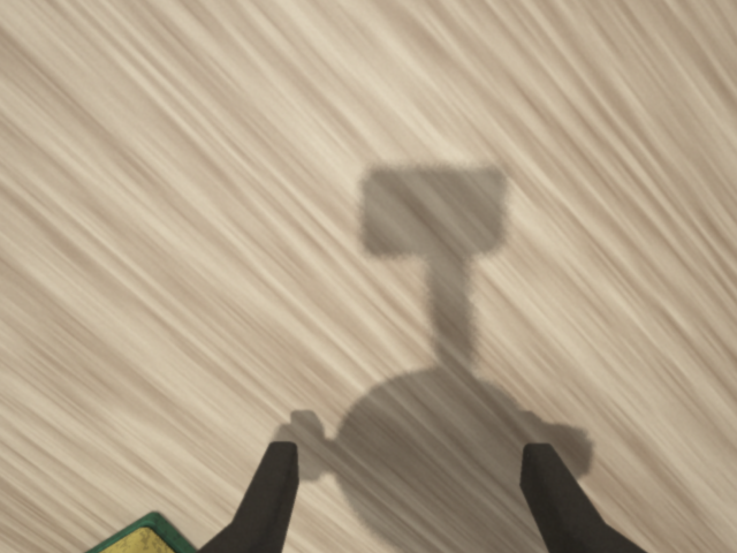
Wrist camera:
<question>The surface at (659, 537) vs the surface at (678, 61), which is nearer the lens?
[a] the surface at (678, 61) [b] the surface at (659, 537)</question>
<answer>a</answer>
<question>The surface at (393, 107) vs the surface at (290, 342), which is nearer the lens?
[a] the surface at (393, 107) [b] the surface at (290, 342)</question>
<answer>a</answer>
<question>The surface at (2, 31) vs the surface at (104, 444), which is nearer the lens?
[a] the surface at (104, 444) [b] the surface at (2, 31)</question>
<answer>b</answer>
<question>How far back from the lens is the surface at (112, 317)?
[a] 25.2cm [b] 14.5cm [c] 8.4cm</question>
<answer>b</answer>
